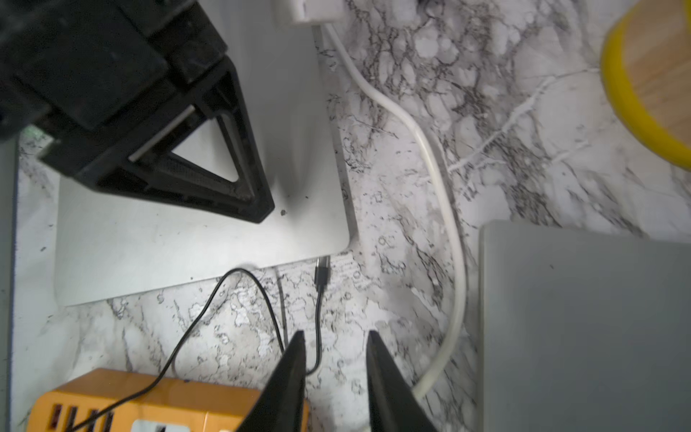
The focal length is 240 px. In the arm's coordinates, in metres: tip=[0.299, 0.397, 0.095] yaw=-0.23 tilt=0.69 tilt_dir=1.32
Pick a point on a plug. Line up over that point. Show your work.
Plug: at (322, 273)
Spot straight below the gripper: (336, 312)
Error right in the picture ≈ -0.010 m
Error up in the picture ≈ 0.026 m
Picture right, in the arm's axes = (cos(yaw), sin(yaw)) = (cos(-0.23), sin(-0.23)) = (0.974, -0.228)
Picture up, in the arm's axes = (-sin(yaw), cos(yaw)) = (0.228, 0.974)
Move = error right × picture right + error up × picture up = -0.010 × (0.974, -0.228) + 0.026 × (0.228, 0.974) = (-0.004, 0.028) m
Goal = tip + move = (0.299, 0.397) + (-0.004, 0.028) = (0.295, 0.425) m
Length of the move = √((-0.004)² + 0.028²) = 0.028 m
Lined up before the move (within 0.02 m)? 0.028 ≥ 0.02, so no
